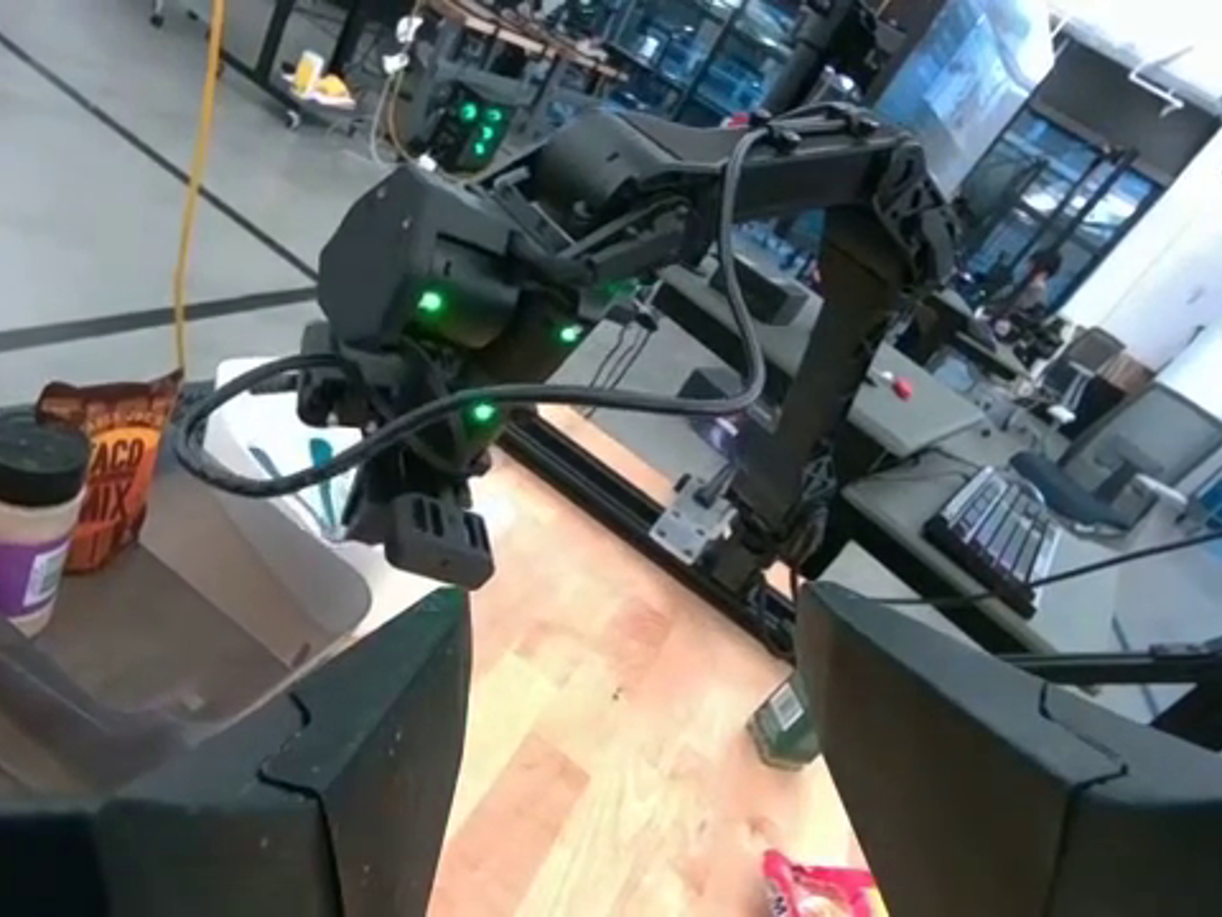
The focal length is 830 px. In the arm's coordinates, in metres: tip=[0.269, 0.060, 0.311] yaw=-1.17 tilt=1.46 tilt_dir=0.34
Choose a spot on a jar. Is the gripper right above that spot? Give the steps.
Jar: pixel (14, 520)
Spot straight below the gripper: below the image
Gap right in the image: about -0.156 m
Gap up in the image: about 0.215 m
Image right, in the arm's axes = (cos(yaw), sin(yaw)) = (cos(-1.17), sin(-1.17)) = (0.390, -0.921)
Image up, in the arm's axes = (-sin(yaw), cos(yaw)) = (0.921, 0.390)
Move = gap right * image right + gap up * image up = -0.156 * (0.390, -0.921) + 0.215 * (0.921, 0.390) = (0.137, 0.228) m
Target = tip + move = (0.269, 0.060) + (0.137, 0.228) = (0.406, 0.288) m
Distance to move = sqrt(0.137^2 + 0.228^2) = 0.266 m
Lined up (within 0.02 m)? 0.266 >= 0.02, so no
